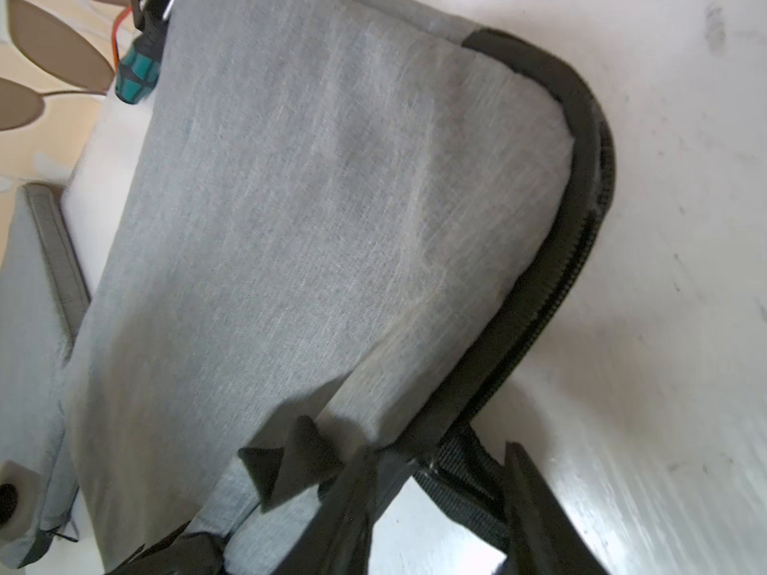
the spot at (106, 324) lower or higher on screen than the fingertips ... higher
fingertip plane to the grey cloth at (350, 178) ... 7cm
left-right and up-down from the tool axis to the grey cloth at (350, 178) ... left: 3cm, then up: 7cm
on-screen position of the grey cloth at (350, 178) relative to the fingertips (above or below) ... above
